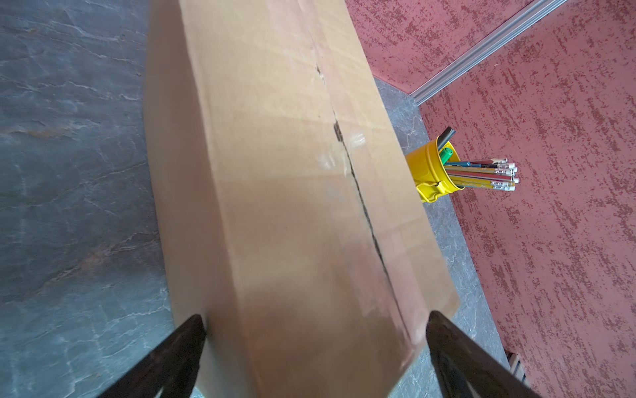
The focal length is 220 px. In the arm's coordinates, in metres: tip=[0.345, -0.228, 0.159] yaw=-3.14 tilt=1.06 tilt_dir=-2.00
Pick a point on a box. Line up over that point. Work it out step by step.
Box: at (286, 226)
Spot straight below the gripper: (313, 327)
Error right in the picture ≈ -0.023 m
Error up in the picture ≈ 0.034 m
Picture right, in the arm's axes = (cos(yaw), sin(yaw)) = (cos(-3.14), sin(-3.14)) = (-1.000, -0.002)
Picture up, in the arm's axes = (-sin(yaw), cos(yaw)) = (0.002, -1.000)
Move = error right × picture right + error up × picture up = -0.023 × (-1.000, -0.002) + 0.034 × (0.002, -1.000) = (0.023, -0.034) m
Target = tip + move = (0.345, -0.228) + (0.023, -0.034) = (0.368, -0.262) m
Length of the move = √(0.023² + (-0.034)²) = 0.041 m
Lined up to begin with (within 0.02 m)? 0.041 ≥ 0.02, so no
